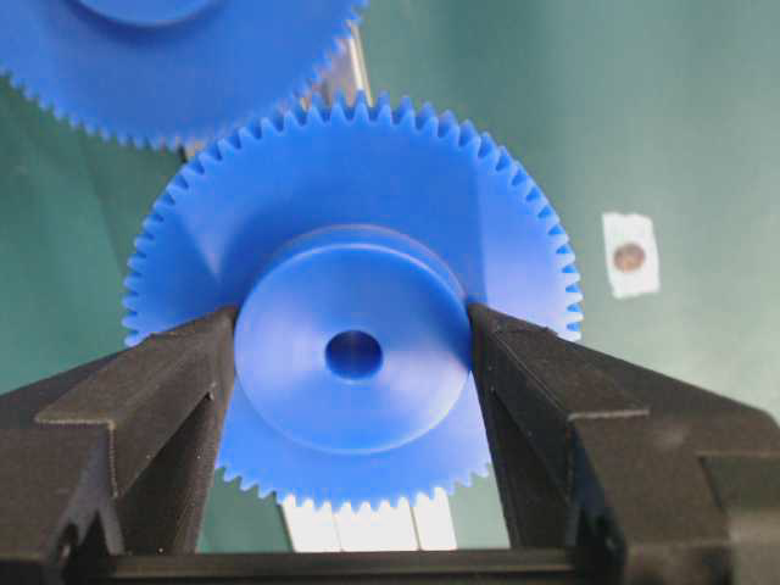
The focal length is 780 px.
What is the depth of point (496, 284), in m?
0.164
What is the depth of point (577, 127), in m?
0.269
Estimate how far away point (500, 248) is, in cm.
16.2
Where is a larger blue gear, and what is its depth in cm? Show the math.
Pixel: (323, 417)
Edge pixels: (236, 132), (484, 470)
Size in the image = √((484 - 236)² + (470 - 132)²) = 419 px
Actual size ≈ 8.9 cm
Depth = focal length · actual size / size in the image = 780 · 8.9 / 419 = 16.6 cm
